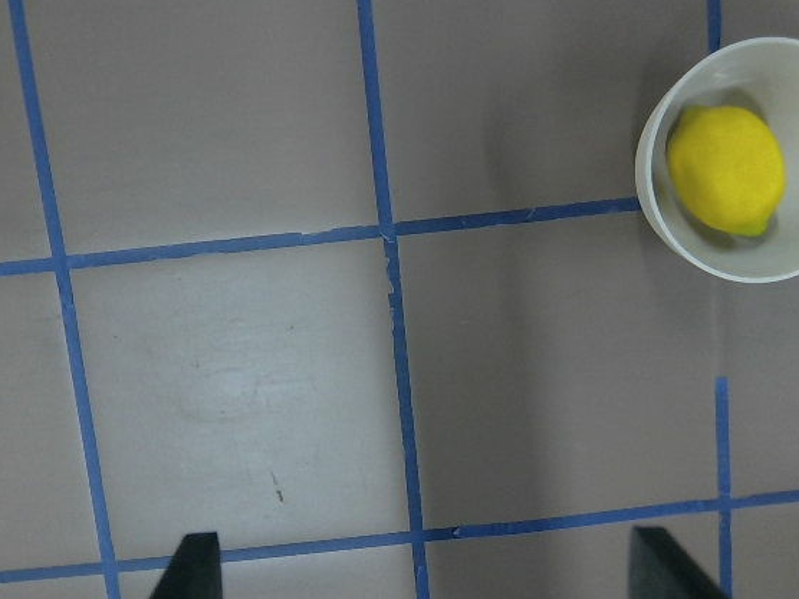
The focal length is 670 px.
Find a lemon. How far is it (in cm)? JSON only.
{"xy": [724, 171], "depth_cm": 45.4}
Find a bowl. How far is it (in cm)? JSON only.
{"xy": [660, 221], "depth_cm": 44.5}
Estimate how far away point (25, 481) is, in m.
0.523
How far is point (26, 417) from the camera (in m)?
0.514
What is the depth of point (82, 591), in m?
0.542
